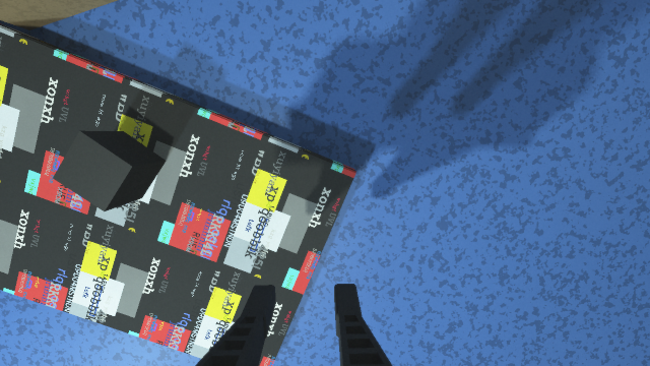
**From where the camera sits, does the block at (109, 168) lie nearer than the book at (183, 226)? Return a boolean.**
true

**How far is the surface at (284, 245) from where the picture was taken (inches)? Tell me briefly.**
Roughly 7.1 in.

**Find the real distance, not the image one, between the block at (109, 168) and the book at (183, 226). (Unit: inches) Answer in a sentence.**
I get 2.2 in.

